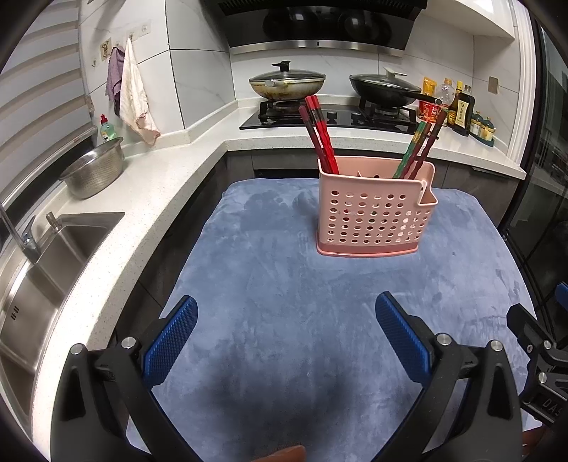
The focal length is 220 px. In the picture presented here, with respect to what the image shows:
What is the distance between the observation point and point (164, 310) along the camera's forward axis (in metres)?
0.292

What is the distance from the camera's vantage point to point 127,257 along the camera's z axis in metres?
0.289

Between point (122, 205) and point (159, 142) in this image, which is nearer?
point (122, 205)

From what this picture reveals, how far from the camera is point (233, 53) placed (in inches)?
32.71

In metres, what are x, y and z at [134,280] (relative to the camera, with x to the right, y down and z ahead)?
(-0.250, 0.084, 0.296)

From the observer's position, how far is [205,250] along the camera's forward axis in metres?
0.377

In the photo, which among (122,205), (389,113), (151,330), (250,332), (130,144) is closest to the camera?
(151,330)

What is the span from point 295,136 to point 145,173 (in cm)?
46.4

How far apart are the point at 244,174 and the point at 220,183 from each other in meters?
0.108

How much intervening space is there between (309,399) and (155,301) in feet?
1.105

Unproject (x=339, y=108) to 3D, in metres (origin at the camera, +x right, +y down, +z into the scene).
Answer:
(0.259, -0.579, 0.899)

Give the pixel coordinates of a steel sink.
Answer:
(43, 256)

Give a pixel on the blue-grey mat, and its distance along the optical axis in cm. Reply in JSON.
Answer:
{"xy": [284, 302], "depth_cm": 29.5}

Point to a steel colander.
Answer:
[94,171]

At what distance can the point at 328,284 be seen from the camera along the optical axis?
1.020ft

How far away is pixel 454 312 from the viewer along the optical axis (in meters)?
0.241

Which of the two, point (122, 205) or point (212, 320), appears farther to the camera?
point (122, 205)

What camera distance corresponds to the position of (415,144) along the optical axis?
25.9 centimetres

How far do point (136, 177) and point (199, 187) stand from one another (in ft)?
0.735

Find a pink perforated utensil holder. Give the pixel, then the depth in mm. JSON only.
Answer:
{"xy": [376, 217], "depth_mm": 287}

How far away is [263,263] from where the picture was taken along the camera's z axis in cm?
34.8
